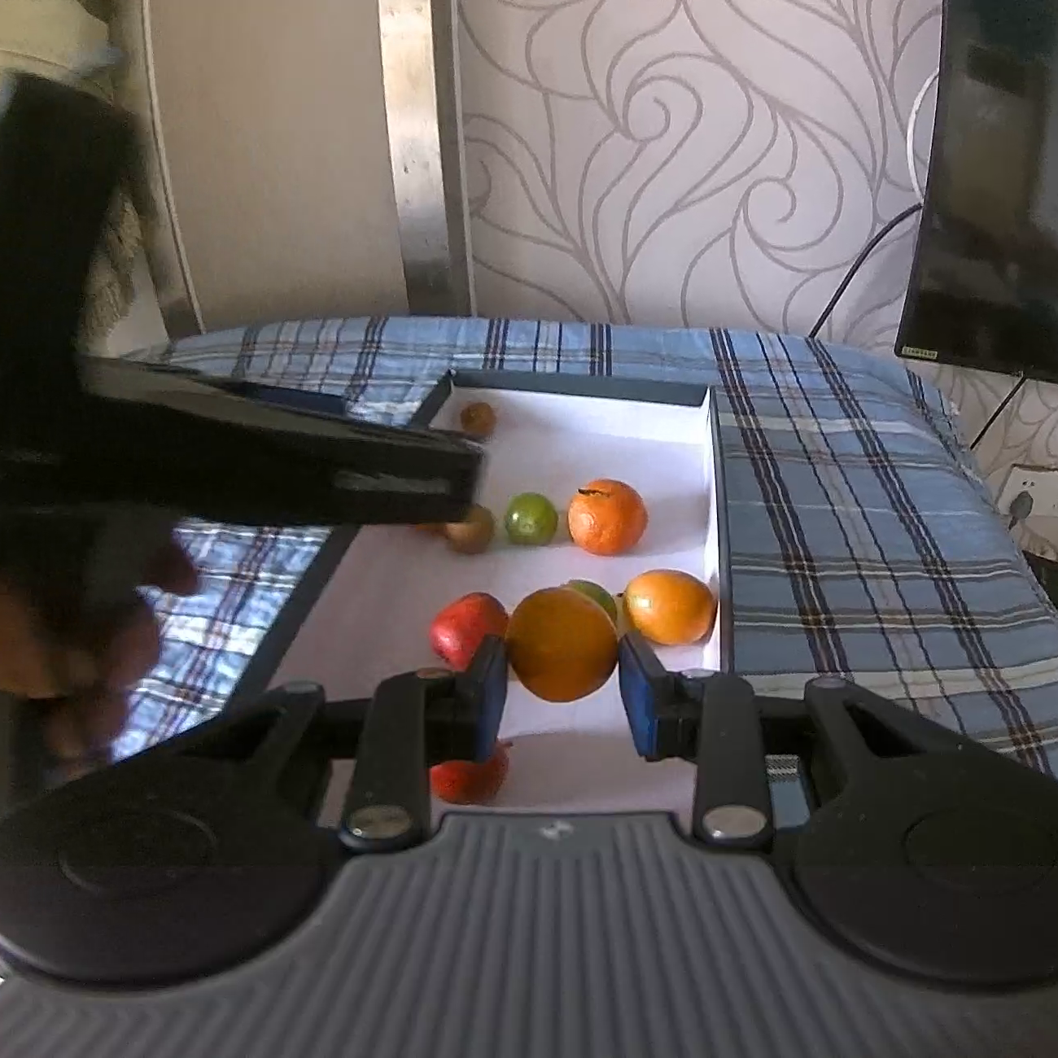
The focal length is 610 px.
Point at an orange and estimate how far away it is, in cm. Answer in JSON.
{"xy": [605, 512], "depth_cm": 28.3}
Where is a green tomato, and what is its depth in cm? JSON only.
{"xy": [529, 519], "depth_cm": 29.2}
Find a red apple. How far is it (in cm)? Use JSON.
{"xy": [469, 618], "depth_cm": 22.7}
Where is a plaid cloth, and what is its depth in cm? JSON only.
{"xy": [876, 563], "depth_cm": 29.1}
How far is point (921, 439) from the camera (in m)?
0.379
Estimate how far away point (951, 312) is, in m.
0.486
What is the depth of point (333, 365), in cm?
47.0
